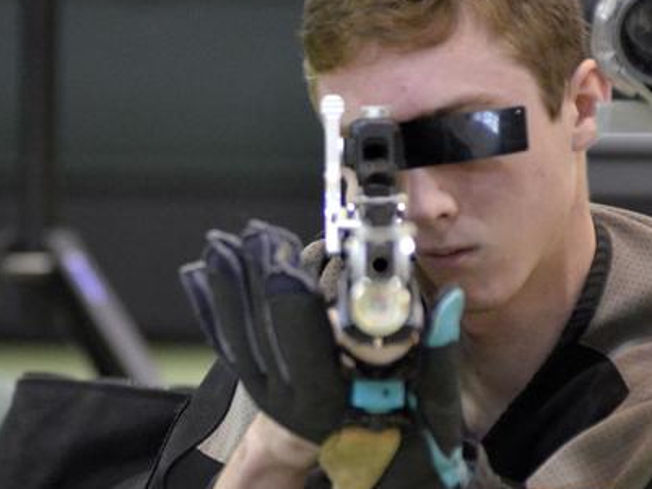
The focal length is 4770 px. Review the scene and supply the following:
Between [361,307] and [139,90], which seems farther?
[139,90]

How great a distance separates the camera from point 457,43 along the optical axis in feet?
14.3

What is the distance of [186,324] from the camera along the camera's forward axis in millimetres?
17335

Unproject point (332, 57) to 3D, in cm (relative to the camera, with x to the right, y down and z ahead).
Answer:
(1, -17, 444)

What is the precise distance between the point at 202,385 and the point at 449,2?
0.76m

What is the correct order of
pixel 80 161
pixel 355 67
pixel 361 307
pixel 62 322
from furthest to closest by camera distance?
1. pixel 80 161
2. pixel 62 322
3. pixel 355 67
4. pixel 361 307

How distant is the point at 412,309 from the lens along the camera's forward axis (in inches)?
144

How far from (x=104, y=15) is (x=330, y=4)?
13041mm

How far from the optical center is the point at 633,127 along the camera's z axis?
412 cm

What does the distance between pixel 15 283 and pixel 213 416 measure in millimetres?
4263

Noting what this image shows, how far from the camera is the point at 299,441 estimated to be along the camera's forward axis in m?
3.93

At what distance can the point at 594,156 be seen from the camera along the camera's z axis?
53.7 feet

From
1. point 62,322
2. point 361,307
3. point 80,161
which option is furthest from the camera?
point 80,161

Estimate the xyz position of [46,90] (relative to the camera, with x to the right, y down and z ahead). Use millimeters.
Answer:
(-545, -301, 9291)

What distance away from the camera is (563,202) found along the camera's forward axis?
445 cm

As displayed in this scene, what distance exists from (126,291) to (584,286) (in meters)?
12.7

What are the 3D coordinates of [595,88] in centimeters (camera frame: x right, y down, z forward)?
(26, -15, 460)

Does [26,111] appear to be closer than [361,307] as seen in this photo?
No

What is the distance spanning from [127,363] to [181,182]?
29.2 feet

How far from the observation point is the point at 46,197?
30.5ft

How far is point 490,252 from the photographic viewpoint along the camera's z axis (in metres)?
4.33

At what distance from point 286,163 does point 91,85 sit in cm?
77
